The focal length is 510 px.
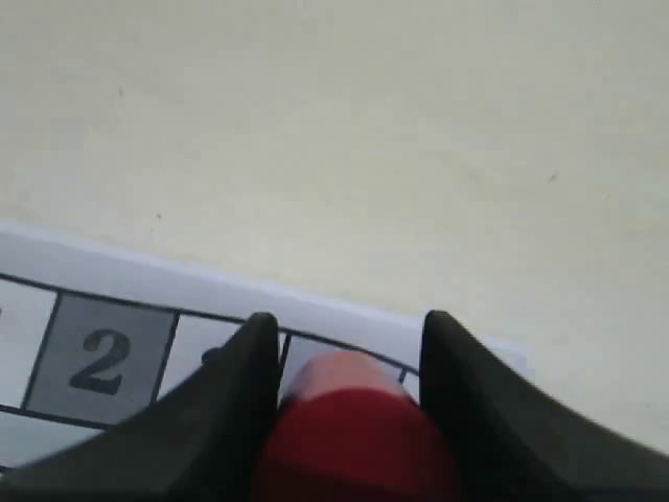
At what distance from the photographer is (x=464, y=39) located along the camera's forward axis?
24.6cm

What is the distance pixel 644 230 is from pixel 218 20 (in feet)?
0.71

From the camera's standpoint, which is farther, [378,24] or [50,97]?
[378,24]

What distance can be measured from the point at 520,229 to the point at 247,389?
0.583 feet

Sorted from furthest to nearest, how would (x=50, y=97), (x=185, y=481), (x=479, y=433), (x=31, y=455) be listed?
(x=50, y=97)
(x=31, y=455)
(x=479, y=433)
(x=185, y=481)

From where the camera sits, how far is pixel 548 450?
0.208 ft

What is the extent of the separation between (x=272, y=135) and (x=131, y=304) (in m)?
0.09

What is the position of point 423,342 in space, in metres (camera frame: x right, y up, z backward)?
(0.020, -0.025, -0.114)

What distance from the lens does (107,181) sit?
0.22 meters

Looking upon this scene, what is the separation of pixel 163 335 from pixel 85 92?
10.8 centimetres

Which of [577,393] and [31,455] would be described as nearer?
[31,455]

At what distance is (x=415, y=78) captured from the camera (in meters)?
0.24

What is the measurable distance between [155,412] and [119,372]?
0.14 meters

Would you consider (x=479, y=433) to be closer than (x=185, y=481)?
No

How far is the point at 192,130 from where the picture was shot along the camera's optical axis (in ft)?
0.73

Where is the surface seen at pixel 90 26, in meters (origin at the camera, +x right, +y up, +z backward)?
(-0.106, 0.089, -0.226)

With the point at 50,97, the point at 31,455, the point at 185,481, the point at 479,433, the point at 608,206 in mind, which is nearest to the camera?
the point at 185,481

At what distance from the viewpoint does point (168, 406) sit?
77 mm

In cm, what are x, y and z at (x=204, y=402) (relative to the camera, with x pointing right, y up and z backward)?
(-1.9, -2.6, -7.8)

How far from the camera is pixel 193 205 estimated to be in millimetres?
218

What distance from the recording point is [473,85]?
9.55 inches

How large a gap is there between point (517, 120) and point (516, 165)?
22 millimetres

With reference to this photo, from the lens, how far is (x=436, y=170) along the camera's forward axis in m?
0.23
